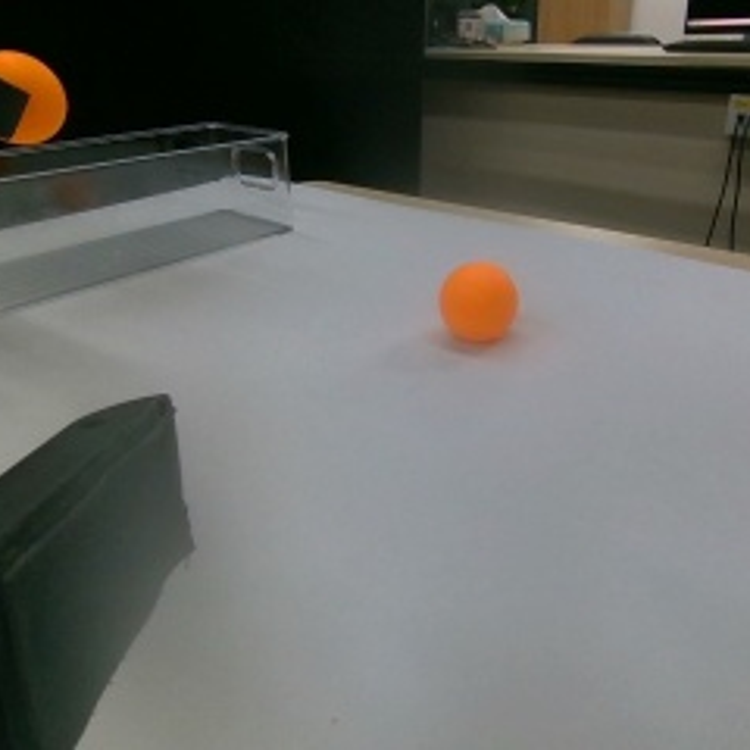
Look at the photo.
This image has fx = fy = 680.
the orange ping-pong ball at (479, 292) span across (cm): 3.8
